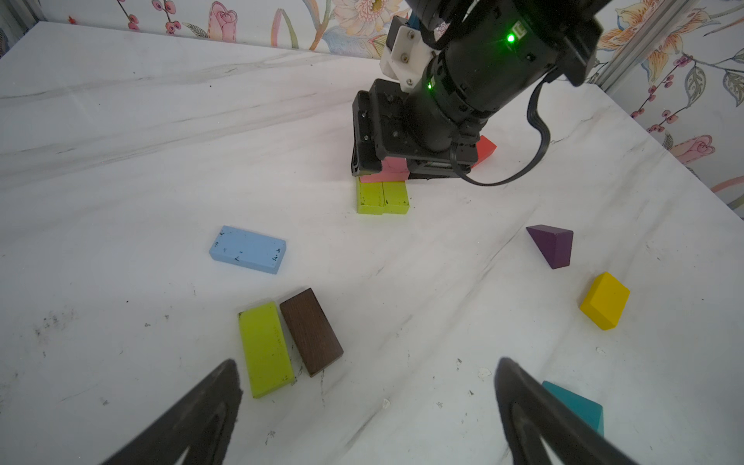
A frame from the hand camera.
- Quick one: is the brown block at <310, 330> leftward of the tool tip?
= Yes.
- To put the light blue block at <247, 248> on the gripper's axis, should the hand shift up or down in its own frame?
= down
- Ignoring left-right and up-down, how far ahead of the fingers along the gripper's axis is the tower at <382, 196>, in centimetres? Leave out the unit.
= 22.7
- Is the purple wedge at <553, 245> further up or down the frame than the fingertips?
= Up.
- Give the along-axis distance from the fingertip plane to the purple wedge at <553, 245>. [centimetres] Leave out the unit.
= 20.4
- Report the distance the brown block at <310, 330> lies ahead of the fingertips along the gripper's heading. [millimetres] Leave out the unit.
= 95
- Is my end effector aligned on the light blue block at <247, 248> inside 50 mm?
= No.
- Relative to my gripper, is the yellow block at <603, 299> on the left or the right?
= right
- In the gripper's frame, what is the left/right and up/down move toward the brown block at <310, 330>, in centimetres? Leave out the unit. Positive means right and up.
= -4.5, -8.0
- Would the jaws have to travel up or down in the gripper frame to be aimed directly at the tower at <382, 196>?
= down
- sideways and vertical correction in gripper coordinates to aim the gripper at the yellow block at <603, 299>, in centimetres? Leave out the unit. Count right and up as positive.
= 26.1, -10.8
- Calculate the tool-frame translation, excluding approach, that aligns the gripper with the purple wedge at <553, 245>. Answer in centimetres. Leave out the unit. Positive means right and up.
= 22.4, -7.1
